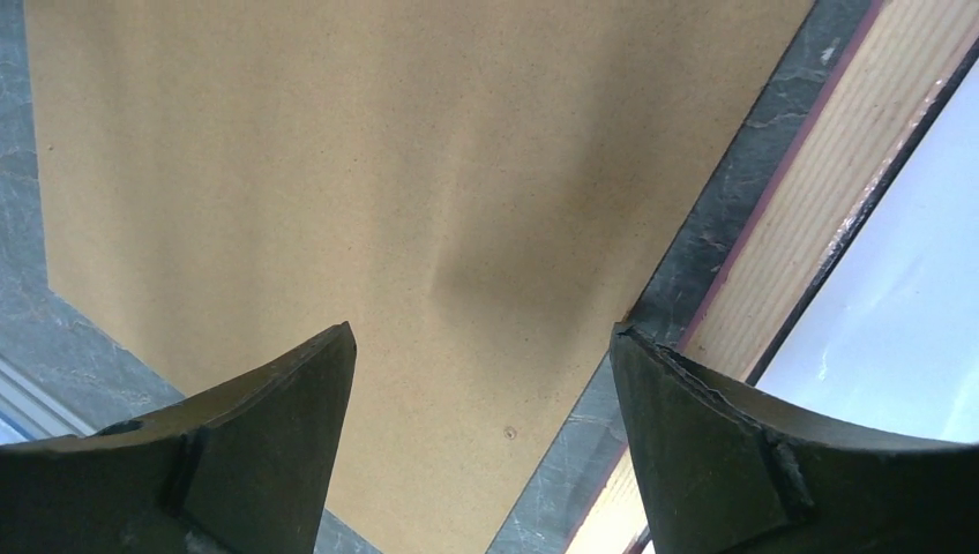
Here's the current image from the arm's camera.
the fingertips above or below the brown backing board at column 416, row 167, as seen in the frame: below
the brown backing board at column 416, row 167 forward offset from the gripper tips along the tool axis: 2.3 in
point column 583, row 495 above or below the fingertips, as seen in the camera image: below
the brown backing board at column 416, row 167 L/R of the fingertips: left
